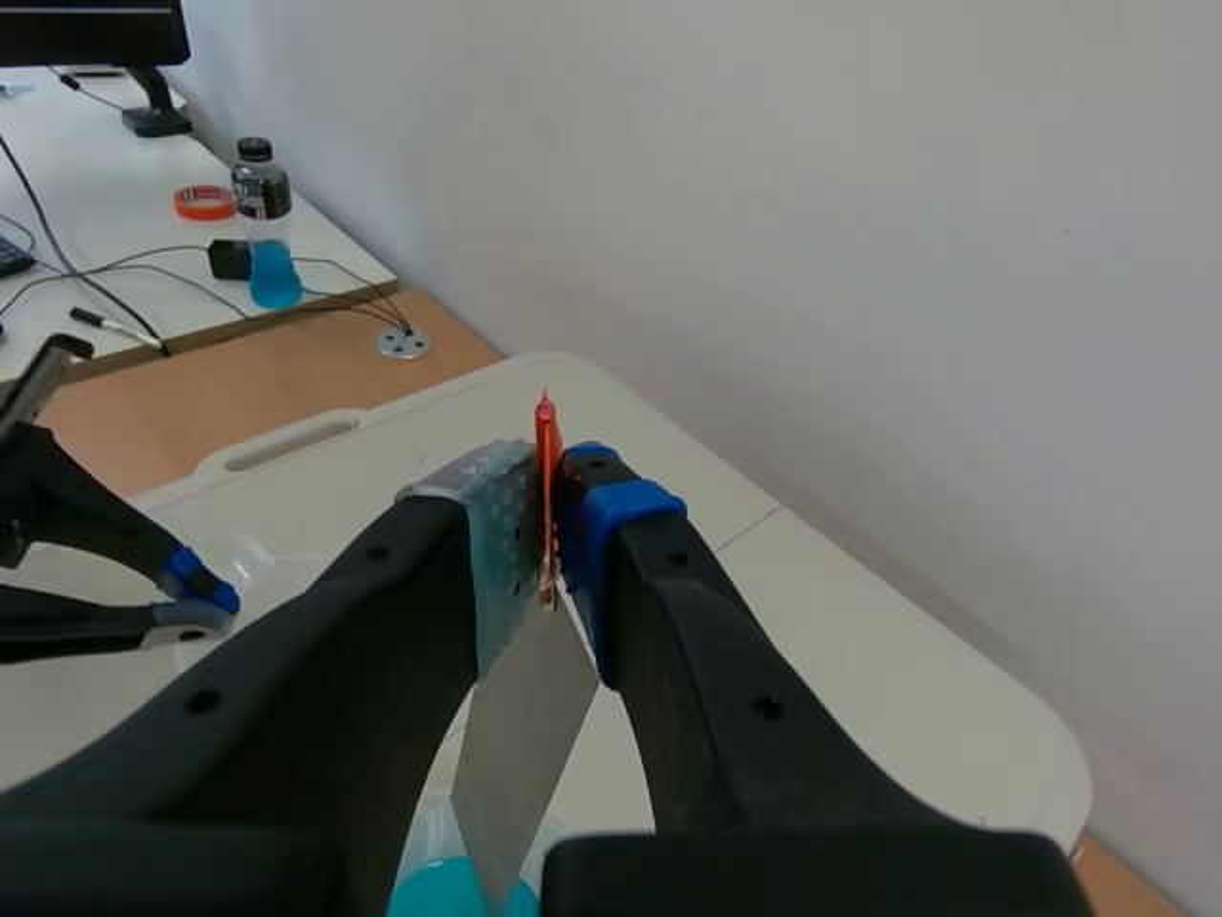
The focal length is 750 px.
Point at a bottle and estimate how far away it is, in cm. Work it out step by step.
Location: (260, 182)
Edges: (253, 138), (281, 306)
Apparent size = sqrt((281 - 253)^2 + (306 - 138)^2) = 170 px
Actual size ≈ 22.5 cm
Distance = focal length * actual size / apparent size = 750 * 22.5 / 170 = 99.3 cm
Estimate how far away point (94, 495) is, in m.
0.248
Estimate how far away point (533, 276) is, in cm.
94.4
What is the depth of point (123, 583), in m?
0.448
